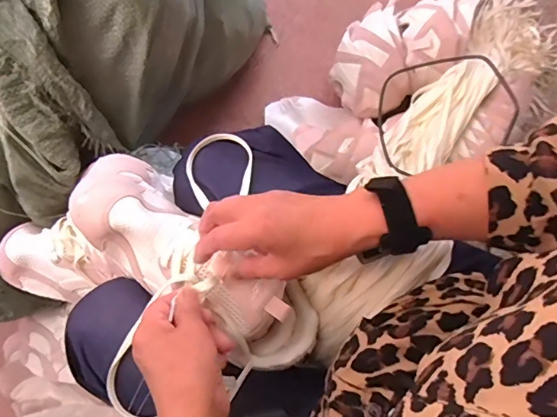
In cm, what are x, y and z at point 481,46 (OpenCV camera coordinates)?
(41.7, -33.2, 94.7)

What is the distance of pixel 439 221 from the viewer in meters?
0.32

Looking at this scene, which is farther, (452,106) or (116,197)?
(452,106)

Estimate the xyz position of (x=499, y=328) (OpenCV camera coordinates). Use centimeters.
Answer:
(11.4, 6.2, 24.0)

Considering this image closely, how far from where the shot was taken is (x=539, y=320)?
0.714 feet

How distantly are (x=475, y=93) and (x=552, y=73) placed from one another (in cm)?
36.6

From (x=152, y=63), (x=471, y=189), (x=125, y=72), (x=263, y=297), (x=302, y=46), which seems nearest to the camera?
(x=471, y=189)

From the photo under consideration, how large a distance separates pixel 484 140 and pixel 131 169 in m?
0.63

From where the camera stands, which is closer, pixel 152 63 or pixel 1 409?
pixel 152 63

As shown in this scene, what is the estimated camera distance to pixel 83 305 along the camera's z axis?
452 millimetres

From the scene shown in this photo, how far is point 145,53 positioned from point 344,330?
36.6cm

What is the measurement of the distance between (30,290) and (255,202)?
382 mm

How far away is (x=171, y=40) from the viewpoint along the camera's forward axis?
58.2 centimetres

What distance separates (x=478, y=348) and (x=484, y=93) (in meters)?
0.67

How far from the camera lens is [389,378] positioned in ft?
1.12

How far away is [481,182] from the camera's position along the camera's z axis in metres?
0.31

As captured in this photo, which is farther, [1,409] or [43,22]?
[1,409]

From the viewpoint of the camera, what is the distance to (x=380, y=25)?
0.85 m

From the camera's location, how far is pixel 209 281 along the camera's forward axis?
1.263 feet

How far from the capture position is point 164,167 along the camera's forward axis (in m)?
0.61

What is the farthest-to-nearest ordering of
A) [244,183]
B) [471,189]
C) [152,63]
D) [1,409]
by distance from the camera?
[1,409] → [152,63] → [244,183] → [471,189]

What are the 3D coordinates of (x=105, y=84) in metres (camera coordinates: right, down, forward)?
(-0.199, -0.143, 0.528)

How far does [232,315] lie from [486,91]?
0.63 meters
